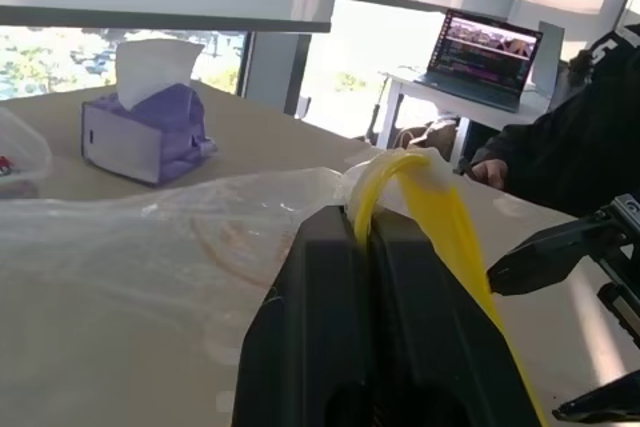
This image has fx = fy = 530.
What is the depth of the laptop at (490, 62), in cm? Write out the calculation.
True size ≈ 28.7 cm
Edges: (434, 46), (528, 73)
Size in pixels = √((528 - 434)² + (73 - 46)²) = 98 px
Distance = focal length × true size / size in pixels = 530 × 28.7 / 98 = 155.2 cm
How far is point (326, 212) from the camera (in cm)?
9.0
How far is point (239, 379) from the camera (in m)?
0.06
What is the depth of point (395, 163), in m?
0.10
